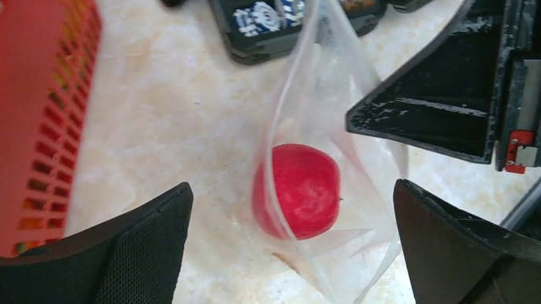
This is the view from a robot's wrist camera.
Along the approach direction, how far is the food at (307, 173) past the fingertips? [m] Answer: 0.070
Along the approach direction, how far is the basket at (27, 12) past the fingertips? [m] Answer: 0.136
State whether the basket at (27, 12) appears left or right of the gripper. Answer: left
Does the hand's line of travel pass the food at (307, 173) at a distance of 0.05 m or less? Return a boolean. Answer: false
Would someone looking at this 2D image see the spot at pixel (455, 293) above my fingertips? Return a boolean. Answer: false
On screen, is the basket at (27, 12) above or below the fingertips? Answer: above
